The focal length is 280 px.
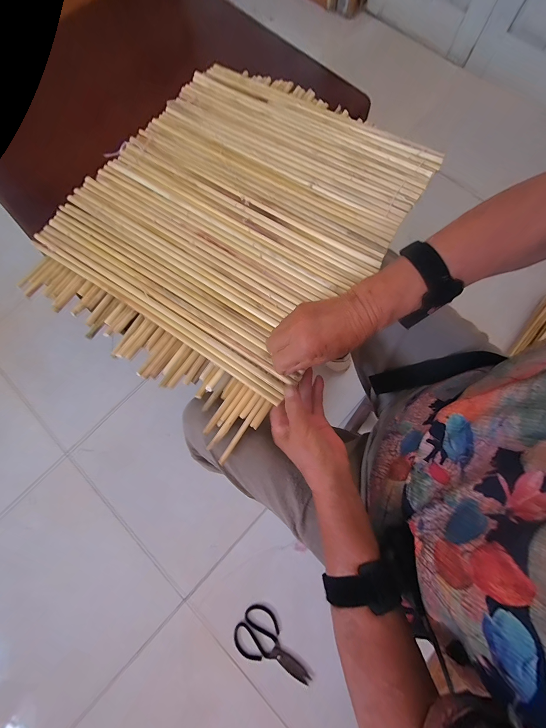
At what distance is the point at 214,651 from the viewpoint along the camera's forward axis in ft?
2.195

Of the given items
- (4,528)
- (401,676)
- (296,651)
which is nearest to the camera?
(401,676)

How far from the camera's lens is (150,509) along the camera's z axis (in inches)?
29.05

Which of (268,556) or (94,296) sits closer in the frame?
(94,296)

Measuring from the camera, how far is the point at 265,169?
16.73 inches

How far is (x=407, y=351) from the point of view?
397mm

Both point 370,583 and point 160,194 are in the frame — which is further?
point 160,194

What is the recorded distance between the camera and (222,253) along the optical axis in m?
0.392

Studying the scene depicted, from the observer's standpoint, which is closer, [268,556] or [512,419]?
[512,419]

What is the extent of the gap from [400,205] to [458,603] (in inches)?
17.00

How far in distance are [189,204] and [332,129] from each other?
0.815 feet

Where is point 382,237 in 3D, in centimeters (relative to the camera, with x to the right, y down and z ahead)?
(15.0, -17.3, 38.1)

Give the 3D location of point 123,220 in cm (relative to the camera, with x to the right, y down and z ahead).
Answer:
(-21.7, -20.9, 40.6)

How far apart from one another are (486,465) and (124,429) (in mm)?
842

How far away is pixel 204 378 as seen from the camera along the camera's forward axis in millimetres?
360

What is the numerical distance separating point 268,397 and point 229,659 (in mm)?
738

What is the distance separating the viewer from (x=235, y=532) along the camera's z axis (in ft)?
2.378

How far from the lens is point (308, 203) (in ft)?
1.326

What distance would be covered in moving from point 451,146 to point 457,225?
1.157 metres

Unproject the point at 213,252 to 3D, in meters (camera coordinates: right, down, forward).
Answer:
(-0.083, -0.156, 0.392)

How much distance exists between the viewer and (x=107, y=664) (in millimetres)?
654

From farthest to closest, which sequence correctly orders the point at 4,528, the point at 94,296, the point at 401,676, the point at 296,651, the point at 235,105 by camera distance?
the point at 4,528 → the point at 296,651 → the point at 235,105 → the point at 94,296 → the point at 401,676

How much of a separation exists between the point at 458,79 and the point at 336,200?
38.05 inches
